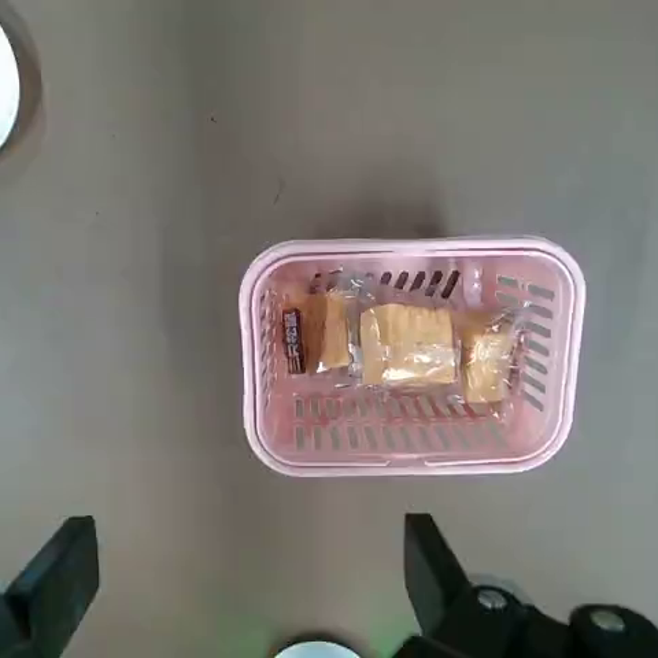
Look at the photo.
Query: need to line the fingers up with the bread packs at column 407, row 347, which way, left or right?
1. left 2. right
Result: 2.
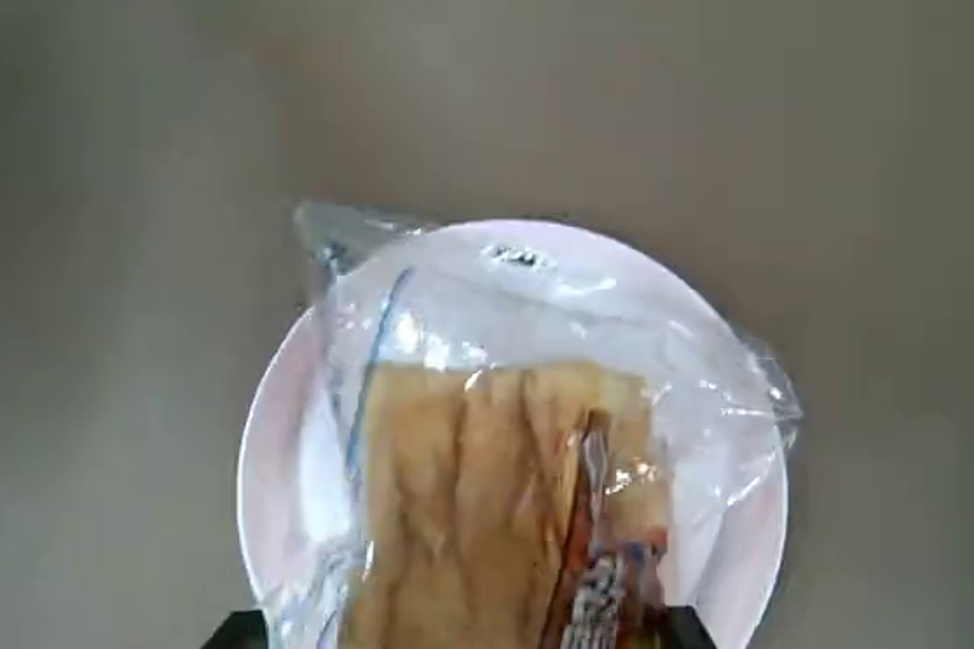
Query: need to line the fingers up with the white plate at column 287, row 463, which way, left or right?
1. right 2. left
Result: 2.
